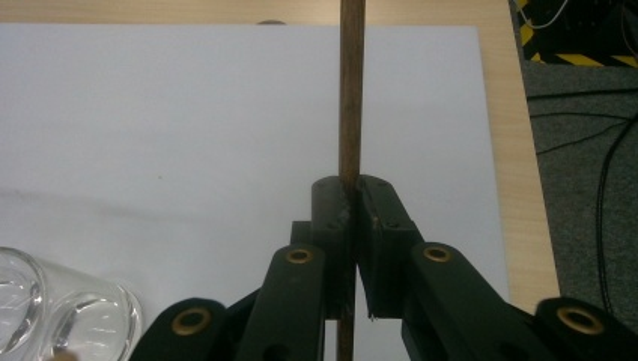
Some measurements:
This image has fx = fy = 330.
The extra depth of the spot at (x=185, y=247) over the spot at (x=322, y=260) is sixteen centimetres.
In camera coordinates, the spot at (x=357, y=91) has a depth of nine centimetres.
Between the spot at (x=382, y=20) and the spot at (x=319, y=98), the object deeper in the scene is the spot at (x=382, y=20).
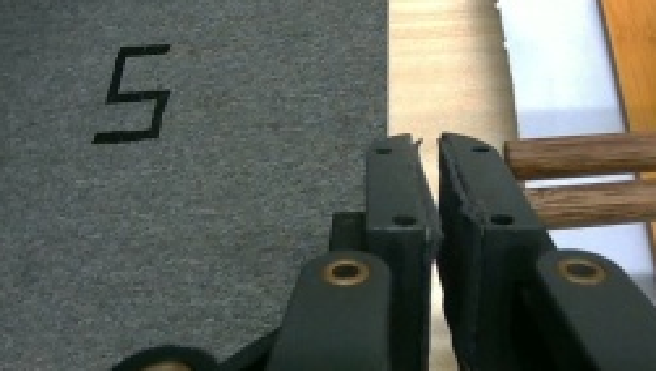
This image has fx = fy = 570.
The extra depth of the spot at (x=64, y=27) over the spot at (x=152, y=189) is eighteen centimetres.
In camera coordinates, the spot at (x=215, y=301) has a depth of eighty-six centimetres.
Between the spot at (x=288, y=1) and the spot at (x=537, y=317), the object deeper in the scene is the spot at (x=288, y=1).
